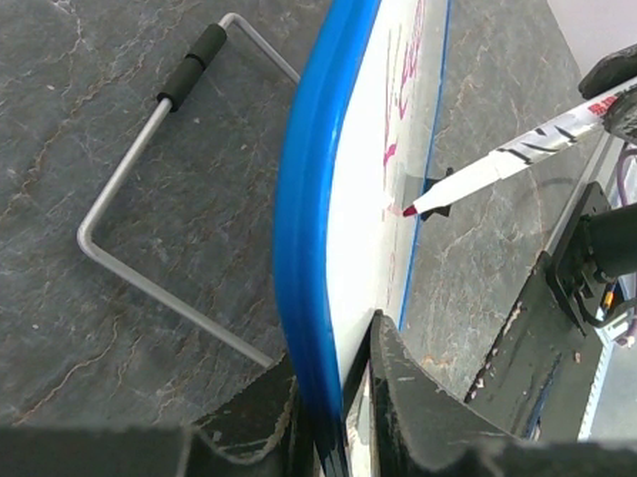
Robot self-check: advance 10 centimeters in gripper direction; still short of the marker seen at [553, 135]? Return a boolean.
false
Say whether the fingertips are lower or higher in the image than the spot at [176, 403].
higher
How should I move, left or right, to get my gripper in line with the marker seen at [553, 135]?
right
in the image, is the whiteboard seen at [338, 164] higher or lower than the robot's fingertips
higher
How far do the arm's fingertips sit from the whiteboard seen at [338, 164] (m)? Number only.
0.089
